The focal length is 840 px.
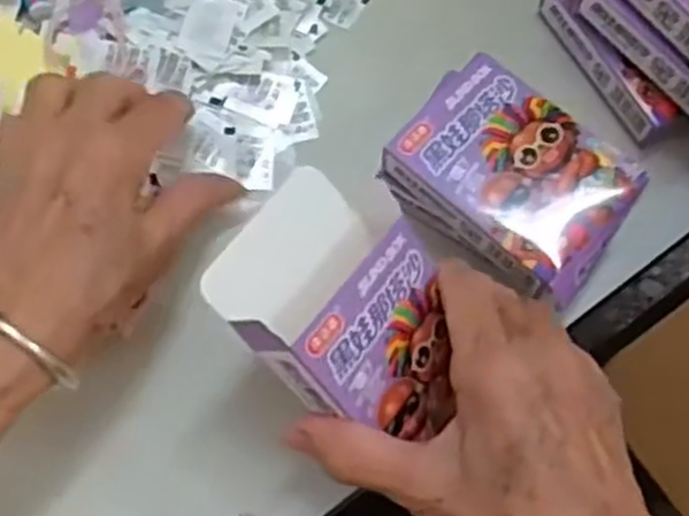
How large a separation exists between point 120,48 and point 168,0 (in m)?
0.035

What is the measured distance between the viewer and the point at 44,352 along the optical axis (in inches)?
11.63

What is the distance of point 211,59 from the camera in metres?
0.404

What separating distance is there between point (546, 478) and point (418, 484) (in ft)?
0.146

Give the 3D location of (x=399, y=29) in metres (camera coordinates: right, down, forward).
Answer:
(0.029, -0.118, 0.432)

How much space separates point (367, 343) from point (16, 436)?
168 millimetres

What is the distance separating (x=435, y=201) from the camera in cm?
35.8

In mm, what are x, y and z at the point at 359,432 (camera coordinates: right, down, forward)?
(6, 63, 299)

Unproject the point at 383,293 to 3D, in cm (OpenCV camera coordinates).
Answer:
(1.4, 1.3, 30.3)

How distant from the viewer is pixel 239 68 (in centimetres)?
40.7

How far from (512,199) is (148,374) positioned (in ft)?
0.572

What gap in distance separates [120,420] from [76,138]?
12.6cm

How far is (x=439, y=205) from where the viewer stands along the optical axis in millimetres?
358

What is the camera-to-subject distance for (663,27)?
1.187 feet

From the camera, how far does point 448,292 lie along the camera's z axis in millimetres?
310

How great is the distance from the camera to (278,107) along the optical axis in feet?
1.346

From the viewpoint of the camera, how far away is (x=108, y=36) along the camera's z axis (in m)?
0.412

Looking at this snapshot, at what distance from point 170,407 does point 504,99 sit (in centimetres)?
19.8
